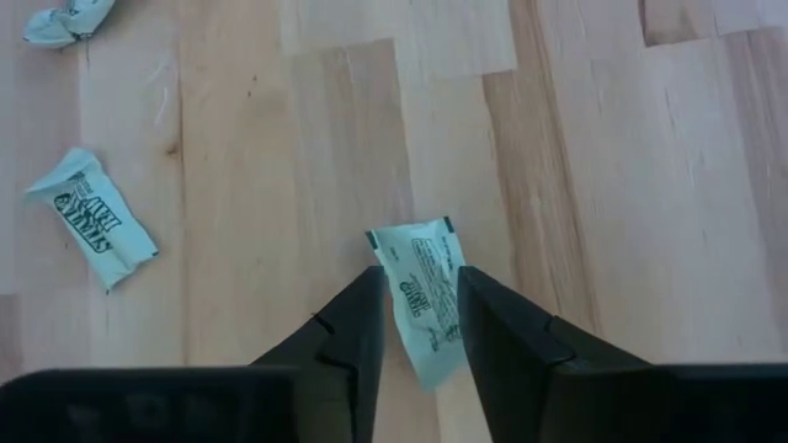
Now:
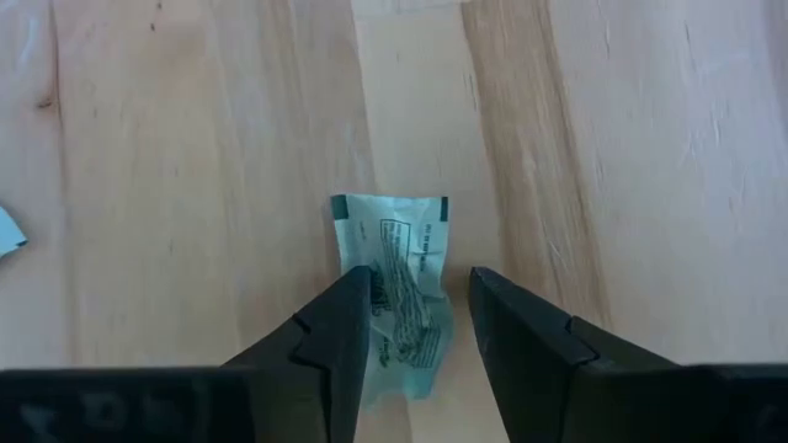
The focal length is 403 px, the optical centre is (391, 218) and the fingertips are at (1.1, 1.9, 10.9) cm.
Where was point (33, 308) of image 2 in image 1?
[161, 300]
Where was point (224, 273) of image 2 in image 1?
[297, 280]
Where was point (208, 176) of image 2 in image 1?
[286, 207]
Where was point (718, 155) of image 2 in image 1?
[691, 195]
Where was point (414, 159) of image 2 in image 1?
[444, 195]
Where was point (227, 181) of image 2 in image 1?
[300, 210]
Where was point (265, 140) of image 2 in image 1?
[329, 180]
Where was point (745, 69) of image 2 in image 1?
[717, 127]
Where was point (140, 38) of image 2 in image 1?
[240, 103]
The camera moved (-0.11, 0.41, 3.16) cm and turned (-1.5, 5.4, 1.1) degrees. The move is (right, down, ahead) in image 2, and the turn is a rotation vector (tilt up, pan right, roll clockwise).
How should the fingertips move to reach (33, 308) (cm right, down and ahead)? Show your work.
In image 1: (161, 300)
Lens distortion: small
Without the rotation = (161, 300) rotated by (1.5, -5.4, -1.1) degrees = (111, 299)
Disparity in x = 111 - 33 = 78 px
Pixels from centre = 111 - 391 = -280 px
Depth = (focal length * move right - pixels from centre * move ahead) / disparity = (403 * (-0.11) - (-280) * 3.16) / 78 = (-44.33 - (-884.8)) / 78 = 840.47 / 78 = 10.8 cm
Right of the camera = (x - centre x) * depth / focal length = (33 - 391) * 10.8 / 403 = -9.6 cm
Down from the camera = (y - centre y) * depth / focal length = (308 - 218) * 10.8 / 403 = 2.4 cm
Offset = (right, down, depth) - fingertips = (-9.6, 2.4, 10.8) - (1.1, 1.9, 10.9) = (-10.7, 0.5, -0.1) cm
Between the fingers? no
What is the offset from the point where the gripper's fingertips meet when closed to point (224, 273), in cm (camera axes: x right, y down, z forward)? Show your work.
In image 1: (297, 280)
Lens distortion: small
Without the rotation = (297, 280) rotated by (1.5, -5.4, -1.1) degrees = (258, 273)
Disparity in x = 258 - 224 = 34 px
Pixels from centre = 258 - 391 = -133 px
Depth = (focal length * move right - pixels from centre * move ahead) / disparity = (403 * (-0.11) - (-133) * 3.16) / 34 = (-44.33 - (-420.28)) / 34 = 375.95 / 34 = 11.1 cm
Right of the camera = (x - centre x) * depth / focal length = (224 - 391) * 11.1 / 403 = -4.6 cm
Down from the camera = (y - centre y) * depth / focal length = (273 - 218) * 11.1 / 403 = 1.5 cm
Offset = (right, down, depth) - fingertips = (-4.6, 1.5, 11.1) - (1.1, 1.9, 10.9) = (-5.7, -0.4, 0.2) cm
Between the fingers? no
